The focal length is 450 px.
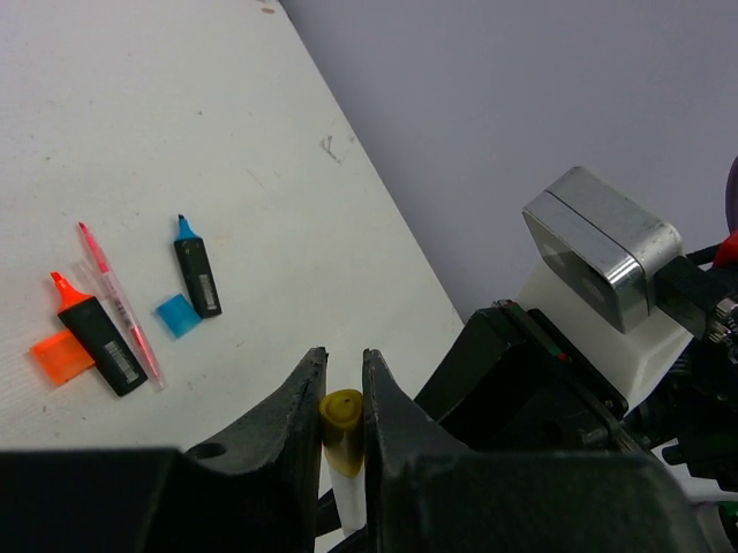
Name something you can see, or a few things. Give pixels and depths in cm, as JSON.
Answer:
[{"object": "table", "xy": [140, 138], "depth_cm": 42.1}, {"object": "blue-tipped highlighter", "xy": [197, 273], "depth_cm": 39.8}, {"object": "thin pink pen", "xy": [119, 302], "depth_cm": 34.5}, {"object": "yellowish pen cap", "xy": [341, 417], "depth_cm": 11.2}]

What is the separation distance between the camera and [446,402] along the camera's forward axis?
0.570 ft

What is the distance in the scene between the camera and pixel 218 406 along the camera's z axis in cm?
38.1

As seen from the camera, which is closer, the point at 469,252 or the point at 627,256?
the point at 627,256

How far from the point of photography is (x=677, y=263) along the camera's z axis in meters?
0.118

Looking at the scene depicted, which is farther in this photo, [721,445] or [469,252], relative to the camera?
[469,252]

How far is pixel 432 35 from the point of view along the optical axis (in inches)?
26.52

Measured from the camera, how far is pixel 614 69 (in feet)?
1.918

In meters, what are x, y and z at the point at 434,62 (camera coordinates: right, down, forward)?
(0.089, -0.334, 0.687)

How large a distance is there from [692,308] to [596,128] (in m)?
0.589

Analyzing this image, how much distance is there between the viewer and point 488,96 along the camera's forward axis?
0.667 metres

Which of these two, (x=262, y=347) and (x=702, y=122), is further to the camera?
(x=702, y=122)

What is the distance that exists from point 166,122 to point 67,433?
30.5cm

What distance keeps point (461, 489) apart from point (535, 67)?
2.315 ft

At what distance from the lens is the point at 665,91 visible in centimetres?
56.6

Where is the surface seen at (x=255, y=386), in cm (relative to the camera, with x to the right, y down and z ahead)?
(-11.2, 9.8, 41.5)

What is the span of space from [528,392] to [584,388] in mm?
21

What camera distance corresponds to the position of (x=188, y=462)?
0.123 feet
